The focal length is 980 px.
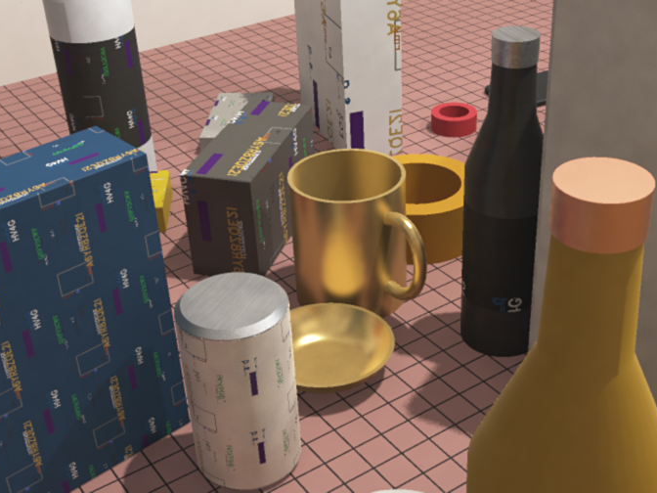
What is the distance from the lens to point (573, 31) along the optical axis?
531 millimetres

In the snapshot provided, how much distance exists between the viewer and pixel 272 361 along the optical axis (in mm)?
558

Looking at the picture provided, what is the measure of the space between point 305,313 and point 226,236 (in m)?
0.11

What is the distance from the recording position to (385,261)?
0.73 meters

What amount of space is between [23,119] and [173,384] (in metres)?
0.58

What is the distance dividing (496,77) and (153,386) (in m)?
0.29

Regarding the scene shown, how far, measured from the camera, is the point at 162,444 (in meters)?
0.64

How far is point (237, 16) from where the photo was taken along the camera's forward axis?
1340 millimetres

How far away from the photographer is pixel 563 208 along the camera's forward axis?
0.29 metres

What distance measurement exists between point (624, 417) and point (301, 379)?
1.284ft

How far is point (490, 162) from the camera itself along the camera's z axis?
63.2 cm

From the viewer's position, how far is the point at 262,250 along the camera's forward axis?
2.611 feet

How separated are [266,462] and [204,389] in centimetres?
6.4

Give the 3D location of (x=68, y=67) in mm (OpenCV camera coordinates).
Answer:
(-232, -161, 886)

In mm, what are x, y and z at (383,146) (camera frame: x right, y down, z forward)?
(55, -101, 981)

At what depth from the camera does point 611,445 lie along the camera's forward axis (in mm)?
314

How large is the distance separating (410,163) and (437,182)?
0.098 ft

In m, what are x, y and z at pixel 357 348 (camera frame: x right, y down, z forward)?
(0.021, 0.074, 0.711)
